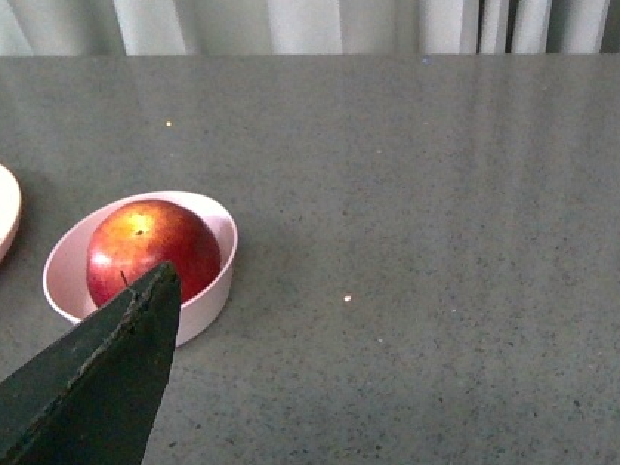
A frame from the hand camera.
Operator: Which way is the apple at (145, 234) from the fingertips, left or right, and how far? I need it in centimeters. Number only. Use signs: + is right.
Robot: -14.2
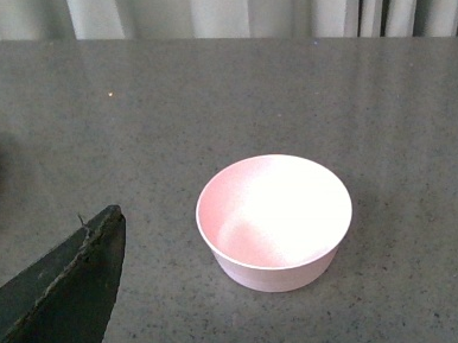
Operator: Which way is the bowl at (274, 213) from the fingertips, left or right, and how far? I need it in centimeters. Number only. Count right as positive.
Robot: -1.5
